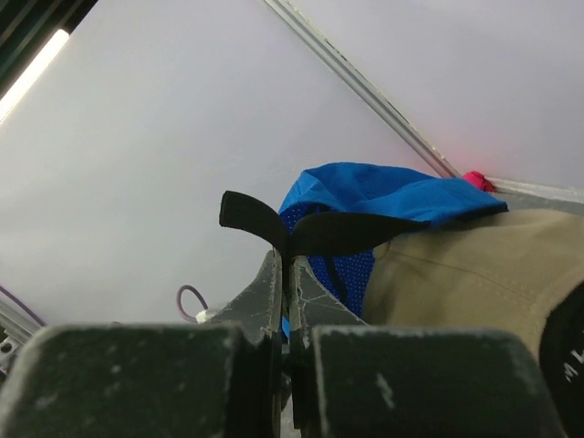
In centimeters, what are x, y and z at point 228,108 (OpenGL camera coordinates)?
(-15.3, 27.1, -85.9)

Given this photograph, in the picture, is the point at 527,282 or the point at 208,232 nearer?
the point at 527,282

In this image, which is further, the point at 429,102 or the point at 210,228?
the point at 210,228

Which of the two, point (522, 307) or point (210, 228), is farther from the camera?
point (210, 228)

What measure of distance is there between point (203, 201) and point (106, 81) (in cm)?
35.5

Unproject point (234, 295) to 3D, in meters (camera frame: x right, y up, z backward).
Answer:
(-0.151, -0.197, -0.933)

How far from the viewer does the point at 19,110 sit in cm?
81.5

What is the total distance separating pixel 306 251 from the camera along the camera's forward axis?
145 millimetres

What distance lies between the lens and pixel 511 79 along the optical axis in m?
0.443

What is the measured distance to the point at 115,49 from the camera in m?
0.813

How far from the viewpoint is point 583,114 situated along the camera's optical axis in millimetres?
397

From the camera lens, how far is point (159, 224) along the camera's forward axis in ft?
2.922

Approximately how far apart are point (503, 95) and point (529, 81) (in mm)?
64

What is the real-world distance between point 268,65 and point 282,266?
82.4 centimetres

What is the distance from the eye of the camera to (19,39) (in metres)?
2.025

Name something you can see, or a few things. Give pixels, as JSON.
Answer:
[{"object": "tan cap", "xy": [464, 265]}, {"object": "blue cap", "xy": [383, 192]}]

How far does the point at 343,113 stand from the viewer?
882 mm

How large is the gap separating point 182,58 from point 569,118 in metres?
0.760
